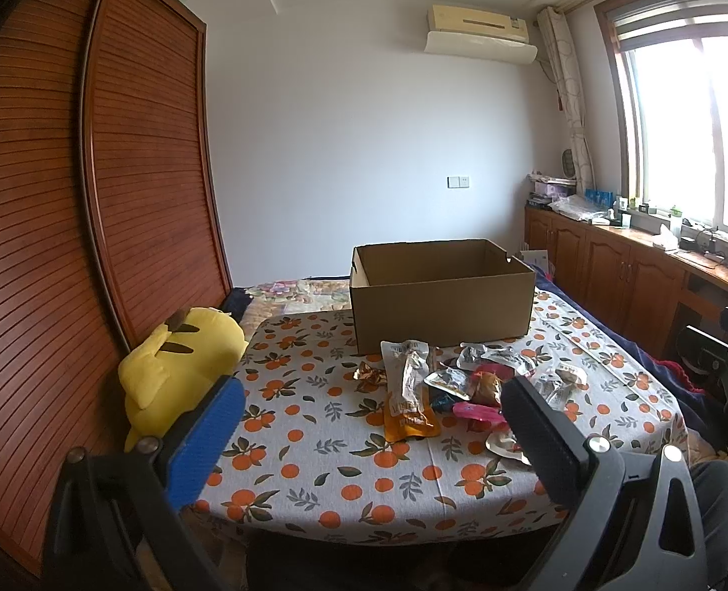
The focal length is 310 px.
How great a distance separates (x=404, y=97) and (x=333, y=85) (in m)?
0.52

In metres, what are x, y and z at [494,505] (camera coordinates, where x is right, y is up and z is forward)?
(0.128, -0.212, 0.234)

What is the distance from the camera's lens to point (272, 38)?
5.337 feet

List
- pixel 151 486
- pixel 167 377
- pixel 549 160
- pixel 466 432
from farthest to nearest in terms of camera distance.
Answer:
pixel 549 160 > pixel 167 377 > pixel 466 432 > pixel 151 486

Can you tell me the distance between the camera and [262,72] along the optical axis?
174.4 cm

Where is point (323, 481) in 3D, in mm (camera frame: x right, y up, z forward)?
(-45, -199, 282)

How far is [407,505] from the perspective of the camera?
246 mm

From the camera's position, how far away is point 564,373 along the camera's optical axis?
1.231 feet

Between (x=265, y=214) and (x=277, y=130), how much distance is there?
64.4 cm

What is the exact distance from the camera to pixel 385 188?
2.14 m

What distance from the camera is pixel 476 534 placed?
24.1 cm

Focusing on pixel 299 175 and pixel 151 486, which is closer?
pixel 151 486

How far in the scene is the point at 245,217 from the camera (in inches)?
85.57

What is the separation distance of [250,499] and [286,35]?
2.60m

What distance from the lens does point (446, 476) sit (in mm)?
274

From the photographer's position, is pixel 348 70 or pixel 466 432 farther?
pixel 348 70

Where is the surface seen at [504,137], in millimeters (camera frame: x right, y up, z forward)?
(1093, 1240, 1985)

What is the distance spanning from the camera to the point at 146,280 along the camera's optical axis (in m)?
0.72

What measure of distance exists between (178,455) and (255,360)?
46.9 centimetres

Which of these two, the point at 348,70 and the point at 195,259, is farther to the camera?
the point at 348,70

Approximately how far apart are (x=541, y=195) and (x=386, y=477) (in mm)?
2358

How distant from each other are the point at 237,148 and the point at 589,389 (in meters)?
2.40

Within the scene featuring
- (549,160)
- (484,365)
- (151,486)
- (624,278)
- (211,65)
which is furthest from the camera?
(549,160)
